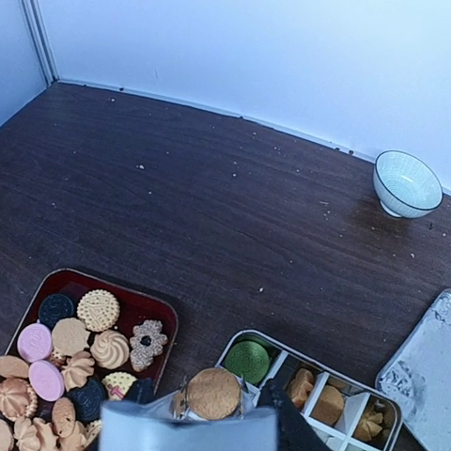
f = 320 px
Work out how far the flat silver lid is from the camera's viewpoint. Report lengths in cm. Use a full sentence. The camera is separated from the flat silver lid by 28.0 cm.
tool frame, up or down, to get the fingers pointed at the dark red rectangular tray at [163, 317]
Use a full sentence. For pointing at the dark red rectangular tray at [163, 317], the required vertical shift in the gripper's own frame is down.
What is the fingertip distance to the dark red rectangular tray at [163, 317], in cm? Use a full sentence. The distance separating the dark red rectangular tray from the fingertips is 23.9 cm.
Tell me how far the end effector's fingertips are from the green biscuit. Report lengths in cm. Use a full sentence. Measured from the fingertips, the green biscuit is 19.4 cm away.
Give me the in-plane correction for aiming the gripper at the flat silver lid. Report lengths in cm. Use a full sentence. In its own frame, the gripper should go toward the flat silver lid by 28.6 cm to the right and 17.8 cm down.
